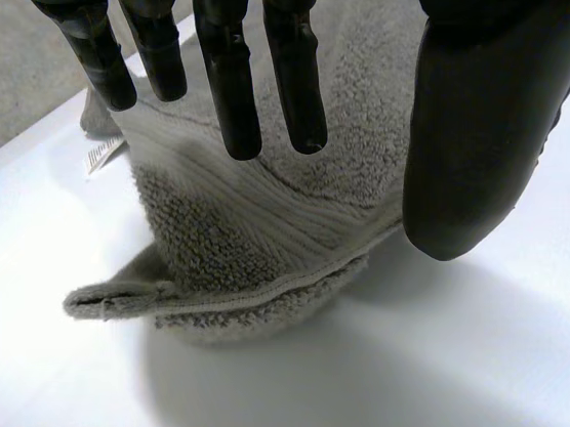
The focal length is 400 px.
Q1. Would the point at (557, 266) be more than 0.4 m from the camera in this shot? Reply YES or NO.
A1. NO

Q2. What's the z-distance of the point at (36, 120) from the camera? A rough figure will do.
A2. 0.59 m

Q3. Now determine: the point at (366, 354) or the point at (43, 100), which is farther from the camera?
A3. the point at (43, 100)

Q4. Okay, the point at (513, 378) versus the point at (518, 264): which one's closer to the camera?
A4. the point at (513, 378)

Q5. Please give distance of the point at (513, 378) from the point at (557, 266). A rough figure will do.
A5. 0.08 m

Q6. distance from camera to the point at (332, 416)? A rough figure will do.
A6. 0.22 m

